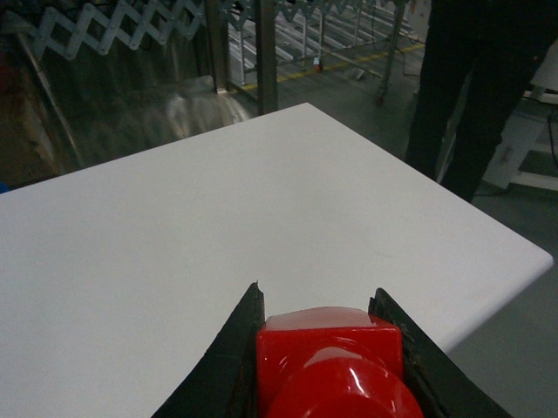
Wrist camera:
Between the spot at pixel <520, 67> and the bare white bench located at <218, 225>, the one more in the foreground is the bare white bench located at <218, 225>.
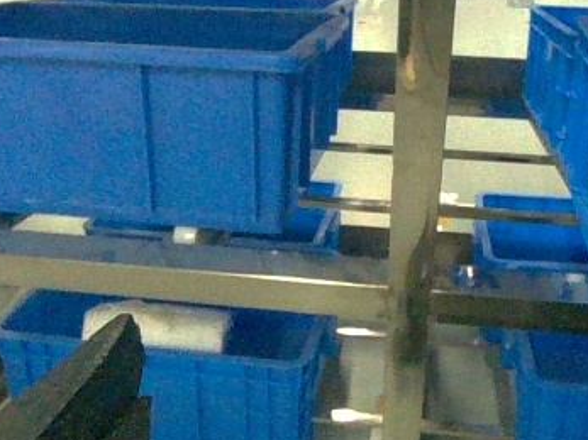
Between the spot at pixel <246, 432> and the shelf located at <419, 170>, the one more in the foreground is the shelf located at <419, 170>.
